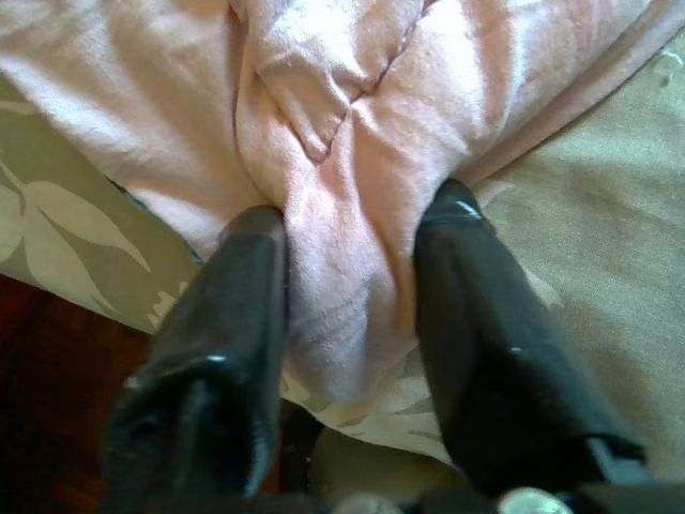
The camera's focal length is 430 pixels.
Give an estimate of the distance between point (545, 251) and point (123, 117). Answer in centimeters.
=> Looks like 9.7 cm.
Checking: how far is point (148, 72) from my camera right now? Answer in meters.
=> 0.093 m from the camera.
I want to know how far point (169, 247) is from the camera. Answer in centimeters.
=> That's 10.5 cm.
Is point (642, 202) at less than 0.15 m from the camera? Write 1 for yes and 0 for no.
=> 1
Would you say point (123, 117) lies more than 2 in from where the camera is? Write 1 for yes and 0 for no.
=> 1
